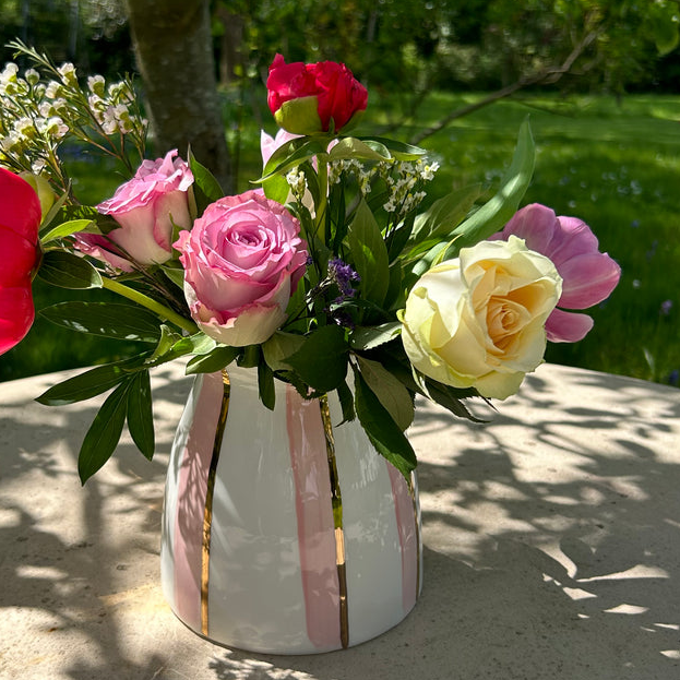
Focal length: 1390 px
**Would the white vase at (285, 524) make it through a 6 cm-wide passage? (Y/N)**
N

**Report the point-to-point distance between the flower arrangement at (230, 257) and the white vase at (285, 524). In centimetres, please. Round it.**
16 cm

